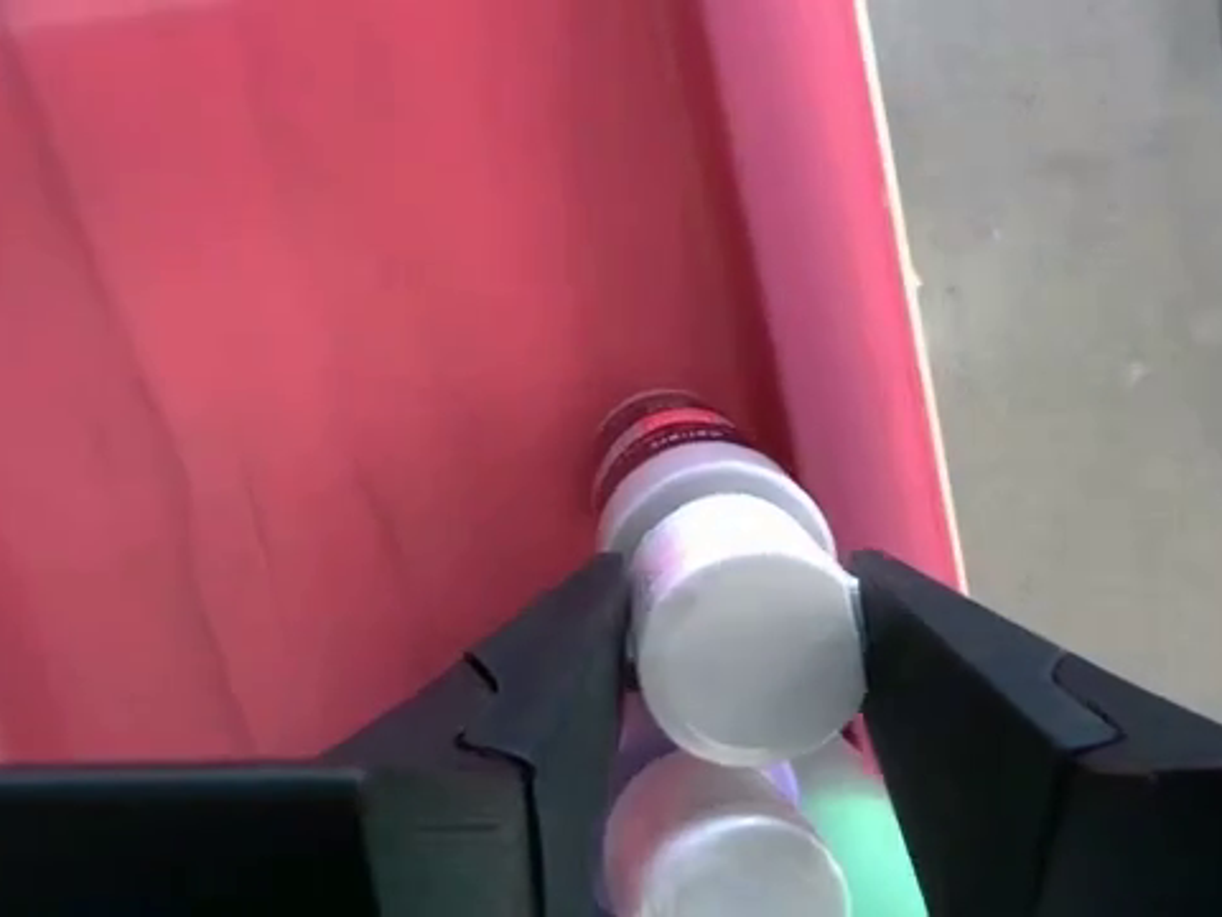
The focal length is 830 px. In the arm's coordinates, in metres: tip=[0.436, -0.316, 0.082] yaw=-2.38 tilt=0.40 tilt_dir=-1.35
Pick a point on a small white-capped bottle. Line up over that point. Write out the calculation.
Small white-capped bottle: pixel (744, 625)
Spot straight below the gripper: (755, 591)
Gap right in the picture ≈ -0.006 m
Gap up in the picture ≈ -0.001 m
Picture right, in the arm's axes = (cos(yaw), sin(yaw)) = (cos(-2.38), sin(-2.38)) = (-0.724, -0.690)
Picture up, in the arm's axes = (-sin(yaw), cos(yaw)) = (0.690, -0.724)
Move = gap right × picture right + gap up × picture up = -0.006 × (-0.724, -0.690) + (-0.001) × (0.690, -0.724) = (0.004, 0.005) m
Target = tip + move = (0.436, -0.316) + (0.004, 0.005) = (0.440, -0.311) m
Length of the move = √(0.004² + 0.005²) = 0.006 m
Lined up already (within 0.02 m)? 0.006 < 0.02, so yes
